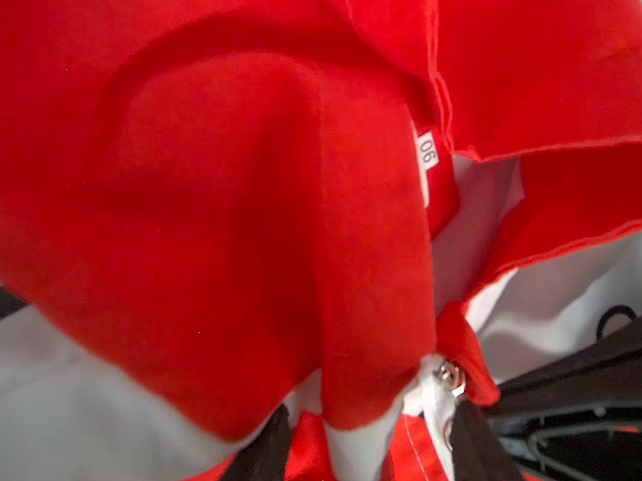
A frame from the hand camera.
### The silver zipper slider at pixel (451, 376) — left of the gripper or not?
no

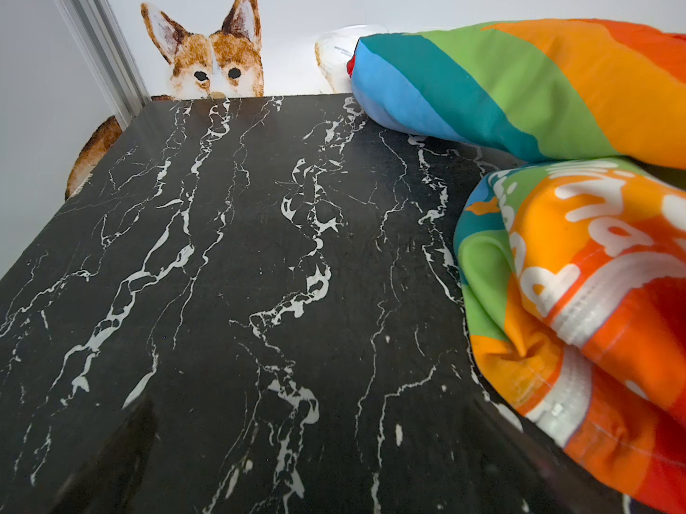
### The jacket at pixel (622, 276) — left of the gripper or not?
no

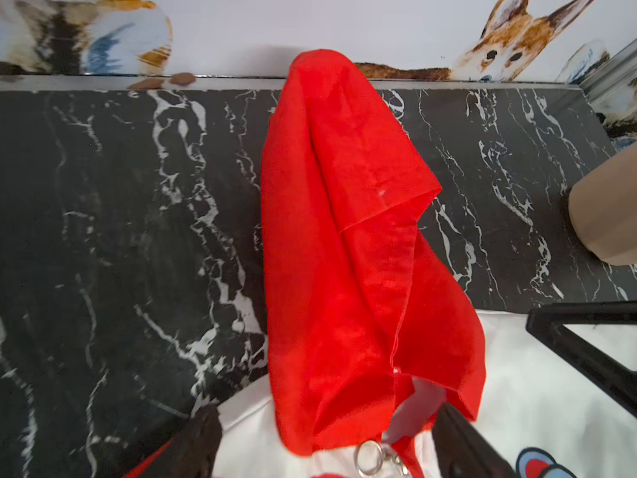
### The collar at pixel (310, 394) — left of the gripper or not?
yes

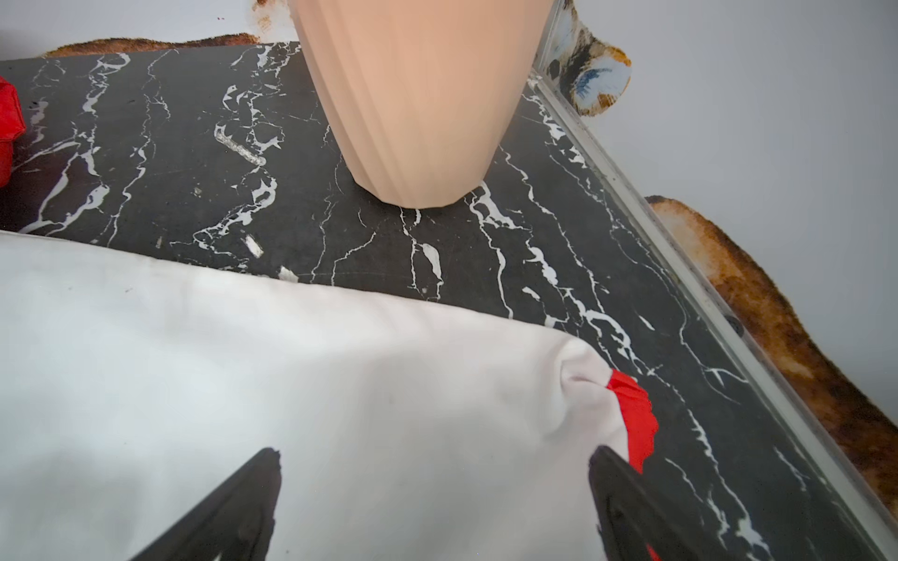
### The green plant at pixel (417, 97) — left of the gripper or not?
yes

